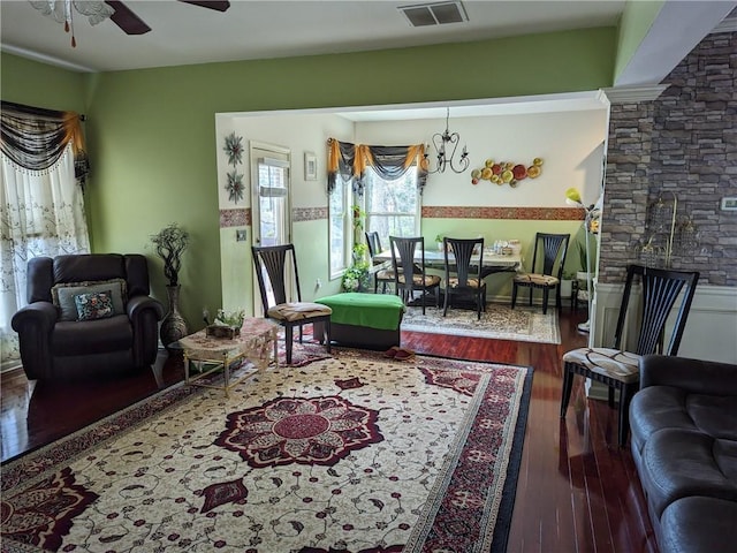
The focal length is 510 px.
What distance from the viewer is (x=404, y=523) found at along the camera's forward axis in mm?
2246

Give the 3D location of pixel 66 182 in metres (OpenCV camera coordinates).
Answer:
(-2.74, -0.85, 4.58)

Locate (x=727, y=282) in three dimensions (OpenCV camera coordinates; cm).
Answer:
(241, 4, 339)

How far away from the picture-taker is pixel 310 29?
3.46 meters

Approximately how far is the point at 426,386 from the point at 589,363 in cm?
120

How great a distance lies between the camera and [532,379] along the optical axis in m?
4.07

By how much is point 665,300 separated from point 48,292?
4.61 m

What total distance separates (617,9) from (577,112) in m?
3.75

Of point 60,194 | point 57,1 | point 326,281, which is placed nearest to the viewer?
point 57,1

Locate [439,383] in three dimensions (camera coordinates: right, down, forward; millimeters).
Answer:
(549, 826, 3920)

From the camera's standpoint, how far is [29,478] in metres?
2.56

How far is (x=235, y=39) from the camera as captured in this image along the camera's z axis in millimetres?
3723

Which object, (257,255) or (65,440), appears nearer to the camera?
(65,440)

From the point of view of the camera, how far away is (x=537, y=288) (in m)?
6.88

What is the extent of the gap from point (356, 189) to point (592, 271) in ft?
11.5

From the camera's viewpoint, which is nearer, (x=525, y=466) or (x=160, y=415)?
(x=525, y=466)

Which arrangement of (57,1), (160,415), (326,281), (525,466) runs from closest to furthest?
1. (57,1)
2. (525,466)
3. (160,415)
4. (326,281)

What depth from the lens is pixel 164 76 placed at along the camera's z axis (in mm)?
4551

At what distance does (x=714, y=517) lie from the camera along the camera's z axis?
1.62 meters

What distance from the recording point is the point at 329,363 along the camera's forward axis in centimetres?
434

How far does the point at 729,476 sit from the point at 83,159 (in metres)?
5.23

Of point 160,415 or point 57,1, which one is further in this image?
point 160,415

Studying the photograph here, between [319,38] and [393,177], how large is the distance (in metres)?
3.84
